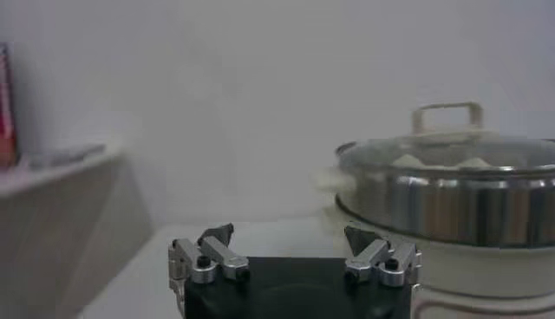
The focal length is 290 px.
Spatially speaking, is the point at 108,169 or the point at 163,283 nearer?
the point at 163,283

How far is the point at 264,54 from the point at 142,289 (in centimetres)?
51.2

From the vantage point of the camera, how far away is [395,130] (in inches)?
26.56

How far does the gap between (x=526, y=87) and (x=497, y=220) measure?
1.908 ft

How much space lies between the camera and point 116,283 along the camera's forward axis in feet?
1.456

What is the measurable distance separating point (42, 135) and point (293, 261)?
809mm

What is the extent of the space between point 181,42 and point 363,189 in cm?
53.2

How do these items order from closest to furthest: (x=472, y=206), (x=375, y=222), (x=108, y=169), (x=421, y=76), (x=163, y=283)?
(x=472, y=206), (x=375, y=222), (x=163, y=283), (x=421, y=76), (x=108, y=169)

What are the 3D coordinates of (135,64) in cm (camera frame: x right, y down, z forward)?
(-33.0, -22.1, 65.3)

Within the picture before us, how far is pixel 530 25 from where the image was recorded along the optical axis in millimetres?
619

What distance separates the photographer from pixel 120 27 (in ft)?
2.079

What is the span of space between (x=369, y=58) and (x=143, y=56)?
1.686 ft

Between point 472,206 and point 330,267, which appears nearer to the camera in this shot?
point 330,267

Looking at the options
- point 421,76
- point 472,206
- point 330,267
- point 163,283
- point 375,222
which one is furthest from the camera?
point 421,76

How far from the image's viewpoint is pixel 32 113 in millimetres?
690

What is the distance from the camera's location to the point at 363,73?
644 mm

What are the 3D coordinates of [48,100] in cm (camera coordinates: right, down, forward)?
(-55.5, -14.4, 68.1)

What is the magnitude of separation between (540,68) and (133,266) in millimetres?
942

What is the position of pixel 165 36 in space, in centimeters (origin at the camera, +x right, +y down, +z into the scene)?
(-25.5, -27.7, 63.6)

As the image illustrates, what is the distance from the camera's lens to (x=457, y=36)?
626mm

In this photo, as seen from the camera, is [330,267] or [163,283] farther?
[163,283]

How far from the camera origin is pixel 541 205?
0.833ft

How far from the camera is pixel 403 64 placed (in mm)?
639
